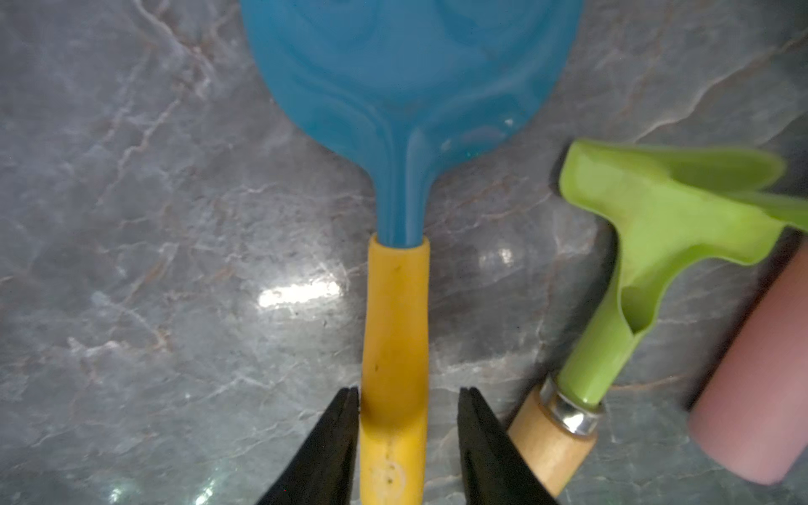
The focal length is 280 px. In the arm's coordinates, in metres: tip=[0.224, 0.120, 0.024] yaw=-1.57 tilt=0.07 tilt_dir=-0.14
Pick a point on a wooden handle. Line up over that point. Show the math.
Wooden handle: at (554, 451)
Going straight down, the gripper lands at: (407, 407)
Error right in the image: about 0.051 m
Error up in the image: about -0.015 m
Image right, in the arm's axes = (cos(yaw), sin(yaw)) = (cos(-1.57), sin(-1.57)) = (0.001, -1.000)
Image up, in the arm's axes = (-sin(yaw), cos(yaw)) = (1.000, 0.001)
Move = error right * image right + error up * image up = 0.051 * (0.001, -1.000) + (-0.015) * (1.000, 0.001) = (-0.015, -0.051) m
Goal = tip + move = (0.224, 0.120) + (-0.015, -0.051) = (0.209, 0.069) m
Length of the move = sqrt((-0.015)^2 + (-0.051)^2) = 0.053 m
Lined up already (within 0.02 m)? 0.053 >= 0.02, so no
